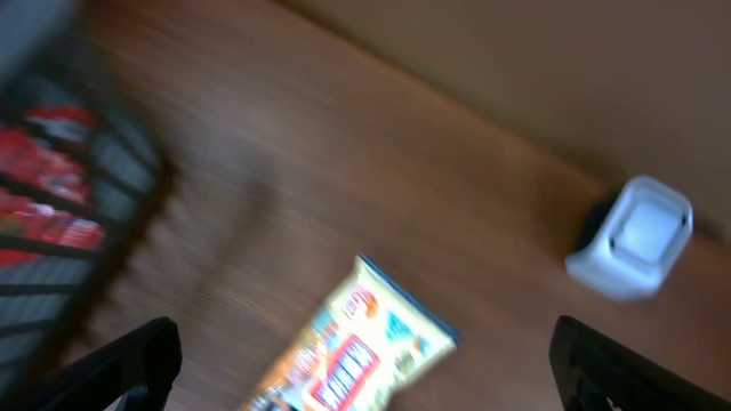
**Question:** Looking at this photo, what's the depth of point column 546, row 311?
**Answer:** 46.7 cm

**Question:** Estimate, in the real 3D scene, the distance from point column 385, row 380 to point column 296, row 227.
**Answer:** 19.9 cm

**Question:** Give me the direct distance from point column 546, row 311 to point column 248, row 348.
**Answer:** 36.5 cm

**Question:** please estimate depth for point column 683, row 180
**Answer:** 47.0 cm

